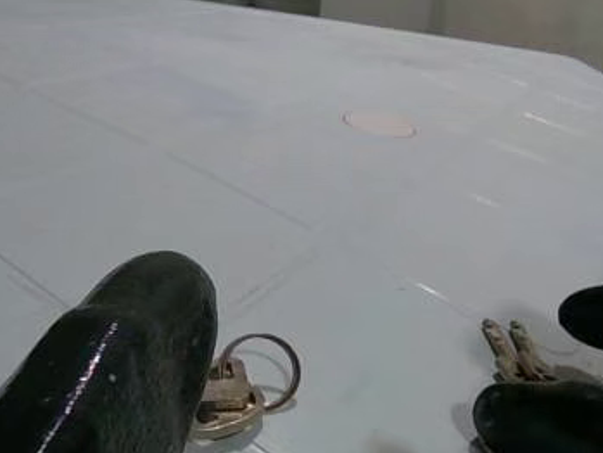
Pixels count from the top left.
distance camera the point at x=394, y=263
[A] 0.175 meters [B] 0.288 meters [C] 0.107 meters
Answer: B
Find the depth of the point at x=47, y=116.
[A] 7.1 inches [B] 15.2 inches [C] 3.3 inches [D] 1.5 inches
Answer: B
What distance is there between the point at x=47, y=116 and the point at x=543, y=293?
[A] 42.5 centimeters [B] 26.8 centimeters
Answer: B
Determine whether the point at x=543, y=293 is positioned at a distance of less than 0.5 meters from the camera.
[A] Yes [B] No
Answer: A
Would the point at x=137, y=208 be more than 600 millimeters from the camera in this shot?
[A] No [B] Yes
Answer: A
